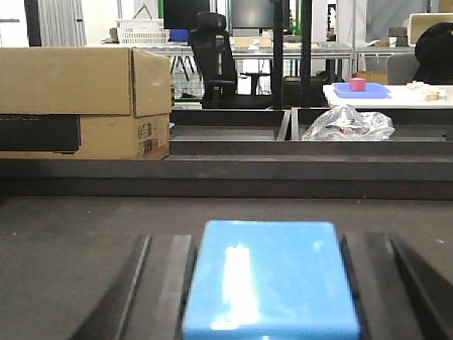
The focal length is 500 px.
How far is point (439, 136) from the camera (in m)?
1.661
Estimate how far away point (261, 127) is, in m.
1.767
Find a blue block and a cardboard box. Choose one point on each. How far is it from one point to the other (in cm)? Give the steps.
Blue block: at (270, 325), depth ≈ 7.8 cm
Cardboard box: at (87, 103), depth ≈ 95.7 cm
Difference across the image ≈ 35.1 cm
Depth difference = 95.7 - 7.8 = 87.9 cm
Distance = √(difference across the image² + depth difference²) = √(35.1² + 87.9²) = 94.6 cm
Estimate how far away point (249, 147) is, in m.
1.157
